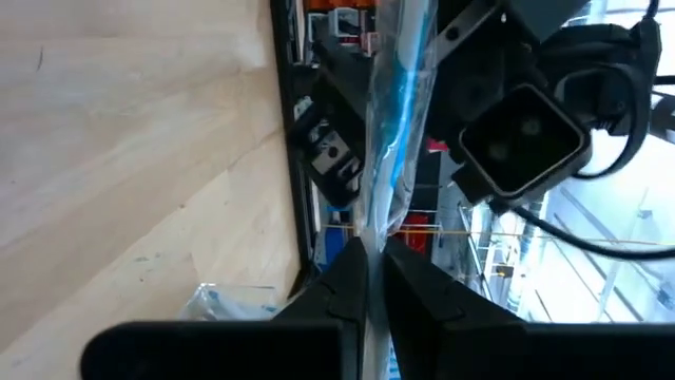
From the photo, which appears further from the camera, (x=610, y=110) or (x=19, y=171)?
(x=610, y=110)

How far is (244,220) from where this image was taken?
43.9 cm

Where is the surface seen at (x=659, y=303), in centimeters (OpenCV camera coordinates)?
(264.2, 91.9, 278.2)

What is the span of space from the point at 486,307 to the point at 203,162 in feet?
1.079

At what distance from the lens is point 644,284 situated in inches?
114.62

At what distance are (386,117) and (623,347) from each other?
0.085 m

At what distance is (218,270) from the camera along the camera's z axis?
380 mm

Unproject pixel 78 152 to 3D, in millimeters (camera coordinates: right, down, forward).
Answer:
(-160, -24, 207)

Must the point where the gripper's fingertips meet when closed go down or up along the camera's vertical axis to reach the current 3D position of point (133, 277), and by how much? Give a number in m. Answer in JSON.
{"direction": "down", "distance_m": 0.045}

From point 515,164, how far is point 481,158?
0.016 m

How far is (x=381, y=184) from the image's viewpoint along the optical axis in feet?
0.347

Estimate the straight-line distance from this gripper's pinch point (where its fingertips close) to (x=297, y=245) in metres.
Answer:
0.594

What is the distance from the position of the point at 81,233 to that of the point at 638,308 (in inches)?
158.06

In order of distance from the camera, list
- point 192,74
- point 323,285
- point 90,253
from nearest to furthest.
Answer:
1. point 323,285
2. point 90,253
3. point 192,74

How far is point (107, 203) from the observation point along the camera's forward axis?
22.9 cm

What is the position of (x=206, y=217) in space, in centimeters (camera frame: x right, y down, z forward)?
(-13.7, 2.7, 35.2)

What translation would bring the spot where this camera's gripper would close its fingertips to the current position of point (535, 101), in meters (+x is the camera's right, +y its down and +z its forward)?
(0.083, -0.061, 0.051)

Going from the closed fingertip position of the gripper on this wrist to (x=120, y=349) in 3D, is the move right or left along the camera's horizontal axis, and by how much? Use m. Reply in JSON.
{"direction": "left", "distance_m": 0.033}

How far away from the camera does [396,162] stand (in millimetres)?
108

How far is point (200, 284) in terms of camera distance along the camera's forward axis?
0.345 metres

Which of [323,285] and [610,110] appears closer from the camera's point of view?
[323,285]

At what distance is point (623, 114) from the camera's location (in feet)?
0.641

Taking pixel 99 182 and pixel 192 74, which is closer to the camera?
pixel 99 182

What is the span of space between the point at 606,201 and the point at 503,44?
422.6cm

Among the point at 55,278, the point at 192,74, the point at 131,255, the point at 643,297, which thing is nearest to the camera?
the point at 55,278

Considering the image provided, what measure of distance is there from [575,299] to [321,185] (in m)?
4.419

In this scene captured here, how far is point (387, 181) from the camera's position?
0.106 m
